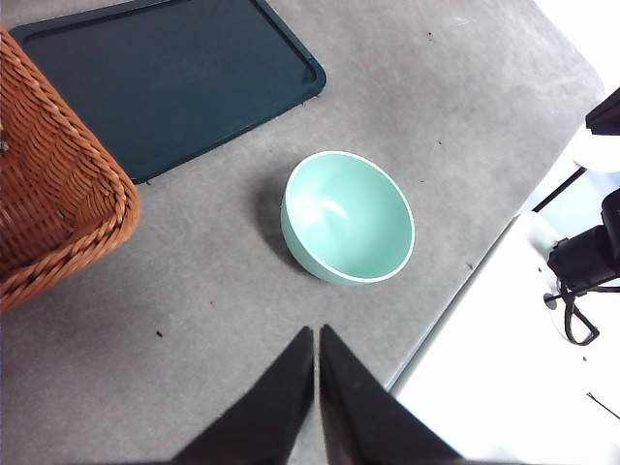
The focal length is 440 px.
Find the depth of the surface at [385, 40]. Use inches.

It's about 23.0 inches away.

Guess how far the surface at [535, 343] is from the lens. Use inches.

18.2 inches from the camera.

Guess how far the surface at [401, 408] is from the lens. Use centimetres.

The depth is 8.1 centimetres.

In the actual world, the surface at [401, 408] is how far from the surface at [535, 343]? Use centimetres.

They're about 44.5 centimetres apart.

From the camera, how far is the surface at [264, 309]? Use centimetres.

Maybe 35.5 centimetres.

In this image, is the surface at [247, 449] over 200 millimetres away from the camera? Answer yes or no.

no

